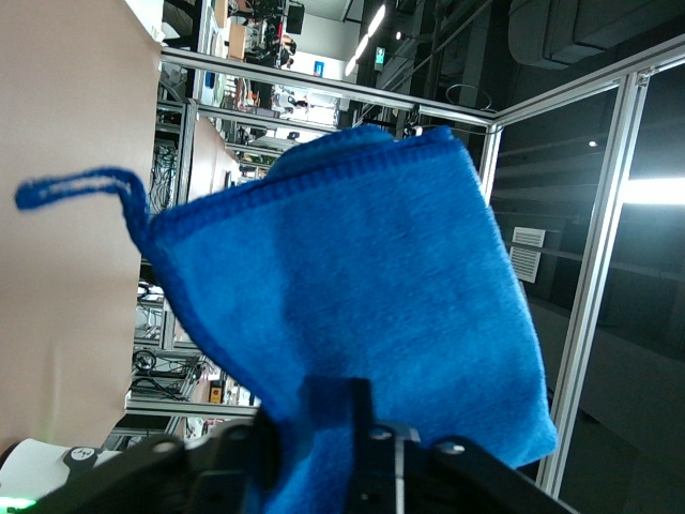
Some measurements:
Prompt: How far does the camera sit from the surface at <612, 195>?
Response: 0.910 metres or so.

Prompt: Where along the depth axis is the surface at <95, 364>, counting from the camera?
Response: That's 1.097 metres.

Prompt: Say which is more distant from the camera: the towel @ <365, 322> or the surface at <79, 229>.
Response: The surface at <79, 229> is further away.

Prompt: Determine the distance from the surface at <13, 235> to the towel @ <365, 322>.
Response: The distance is about 0.777 metres.

Prompt: Give me the direct distance from the surface at <503, 389> to the surface at <320, 330>.
Response: ~0.074 metres

Prompt: Measured from the camera, is the surface at <503, 389> farther than the surface at <13, 235>?
Response: no

Prompt: Checking: how far is the surface at <320, 330> from my camera right now?
Response: Estimated at 0.138 metres.

